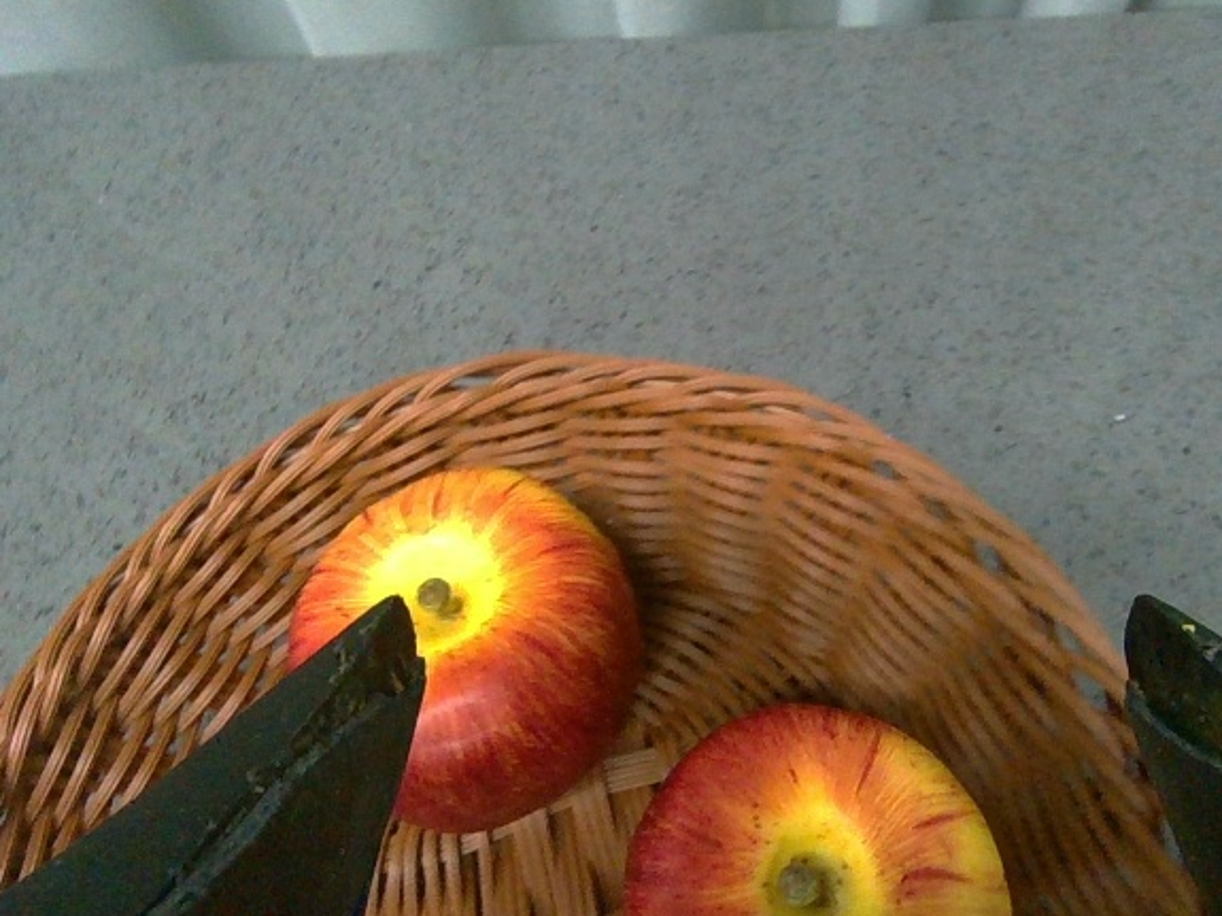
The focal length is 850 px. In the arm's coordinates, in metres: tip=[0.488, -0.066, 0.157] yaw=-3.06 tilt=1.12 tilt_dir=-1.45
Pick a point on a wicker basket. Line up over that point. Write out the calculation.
Wicker basket: at (810, 562)
Spot straight below the gripper: (747, 743)
Error right in the image: about 0.017 m
Error up in the image: about 0.049 m
Image right, in the arm's axes = (cos(yaw), sin(yaw)) = (cos(-3.06), sin(-3.06)) = (-0.997, -0.082)
Image up, in the arm's axes = (-sin(yaw), cos(yaw)) = (0.082, -0.997)
Move = error right * image right + error up * image up = 0.017 * (-0.997, -0.082) + 0.049 * (0.082, -0.997) = (-0.013, -0.050) m
New position = tip + move = (0.488, -0.066) + (-0.013, -0.050) = (0.475, -0.116) m
Distance to move = sqrt((-0.013)^2 + (-0.050)^2) = 0.052 m
Already lined up (within 0.02 m)? 0.052 >= 0.02, so no
